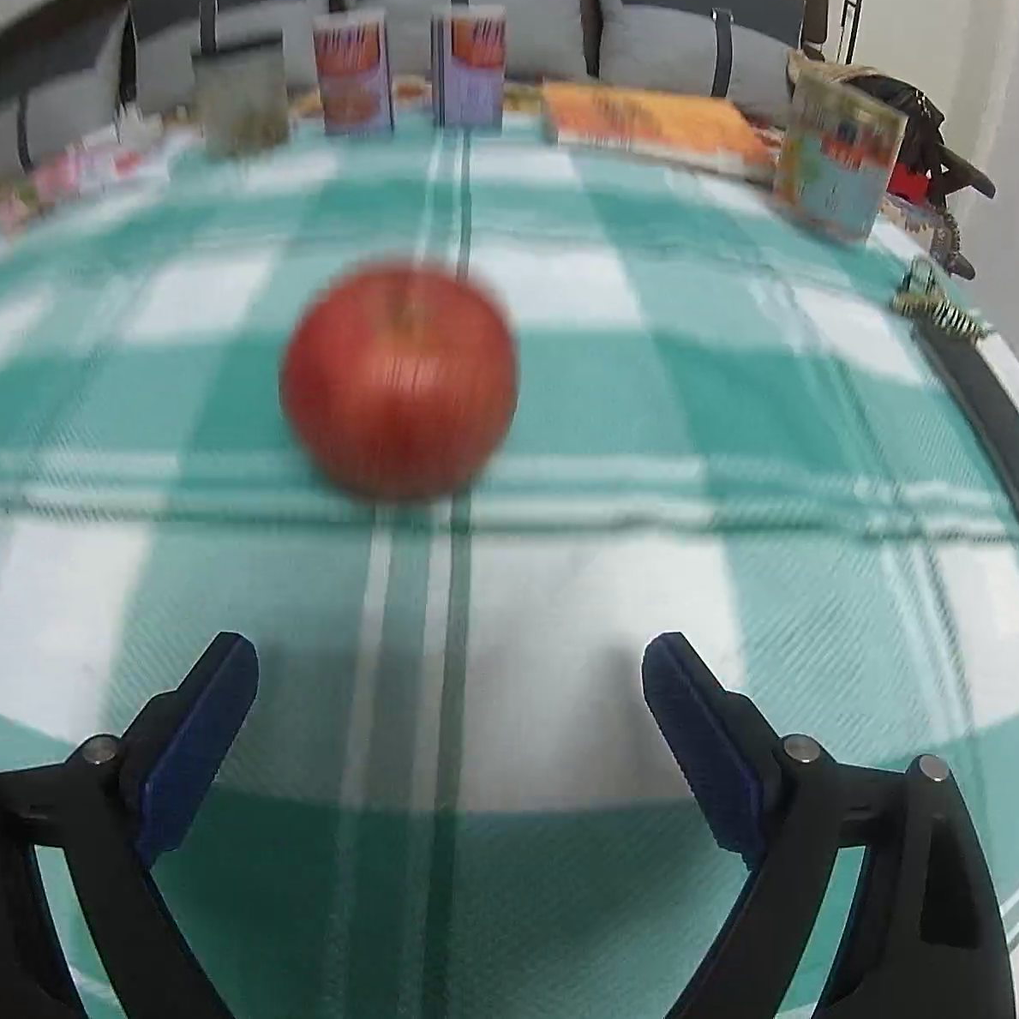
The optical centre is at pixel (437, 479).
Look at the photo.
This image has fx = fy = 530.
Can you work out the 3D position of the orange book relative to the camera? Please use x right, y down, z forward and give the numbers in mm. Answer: [200, -322, 349]
